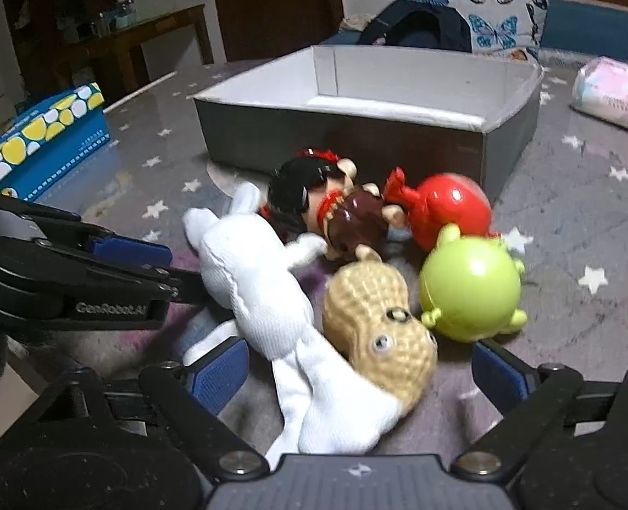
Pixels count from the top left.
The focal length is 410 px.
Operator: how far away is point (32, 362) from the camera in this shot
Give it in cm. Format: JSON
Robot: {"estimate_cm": 22.9}
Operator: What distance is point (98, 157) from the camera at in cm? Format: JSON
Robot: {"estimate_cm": 50.2}
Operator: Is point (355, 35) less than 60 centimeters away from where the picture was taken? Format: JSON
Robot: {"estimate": false}
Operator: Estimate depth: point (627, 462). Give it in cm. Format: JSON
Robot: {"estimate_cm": 4.3}
